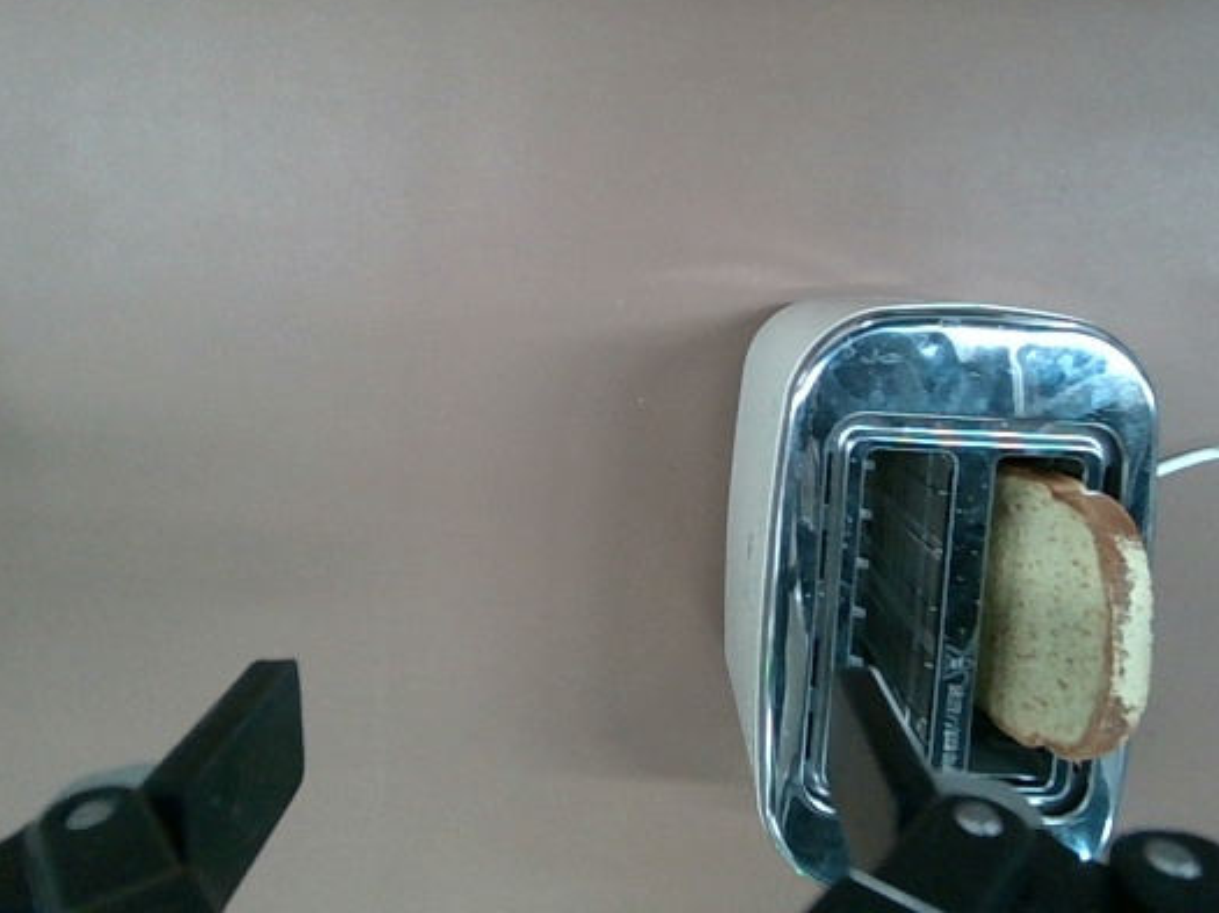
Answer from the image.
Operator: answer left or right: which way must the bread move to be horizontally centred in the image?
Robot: Left
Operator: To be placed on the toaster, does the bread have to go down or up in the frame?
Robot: Up
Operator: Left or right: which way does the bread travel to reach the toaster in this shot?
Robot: Left
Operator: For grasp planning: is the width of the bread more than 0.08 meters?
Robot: No
